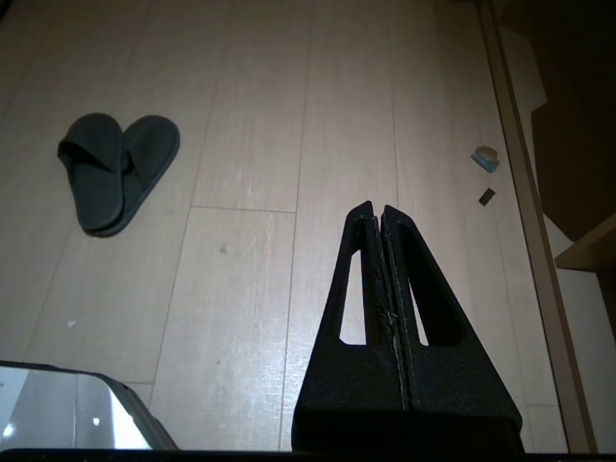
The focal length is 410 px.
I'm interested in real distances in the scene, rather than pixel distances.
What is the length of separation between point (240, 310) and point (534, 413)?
51.5cm

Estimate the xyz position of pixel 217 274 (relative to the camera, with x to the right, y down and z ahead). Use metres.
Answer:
(-0.156, 0.075, 0.738)

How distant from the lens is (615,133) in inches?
32.60

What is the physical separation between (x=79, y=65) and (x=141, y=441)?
2.789 ft

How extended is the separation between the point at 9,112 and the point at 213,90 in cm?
40.1

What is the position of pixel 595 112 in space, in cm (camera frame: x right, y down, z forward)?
(63.3, -26.2, 85.1)

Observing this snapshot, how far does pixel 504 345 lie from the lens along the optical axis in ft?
2.260

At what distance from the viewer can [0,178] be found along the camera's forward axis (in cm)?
81.2

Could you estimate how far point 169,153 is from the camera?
0.837m

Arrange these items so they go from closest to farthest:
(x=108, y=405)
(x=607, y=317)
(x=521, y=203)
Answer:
(x=108, y=405), (x=607, y=317), (x=521, y=203)

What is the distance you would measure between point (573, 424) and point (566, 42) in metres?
0.849

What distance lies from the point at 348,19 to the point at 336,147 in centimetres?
40.7

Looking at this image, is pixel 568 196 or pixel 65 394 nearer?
pixel 65 394

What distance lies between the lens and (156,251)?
0.755 m

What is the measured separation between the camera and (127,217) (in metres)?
0.773

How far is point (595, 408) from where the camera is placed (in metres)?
0.585

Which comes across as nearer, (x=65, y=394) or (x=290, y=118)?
(x=65, y=394)

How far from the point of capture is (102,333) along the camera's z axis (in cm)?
68.9

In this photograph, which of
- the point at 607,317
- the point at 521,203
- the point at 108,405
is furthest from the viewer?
the point at 521,203

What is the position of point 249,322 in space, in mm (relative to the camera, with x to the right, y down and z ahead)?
(-95, 152, 701)

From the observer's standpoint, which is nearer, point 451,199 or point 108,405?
point 108,405

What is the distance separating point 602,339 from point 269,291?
556 mm

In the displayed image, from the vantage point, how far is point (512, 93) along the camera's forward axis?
2.867 feet
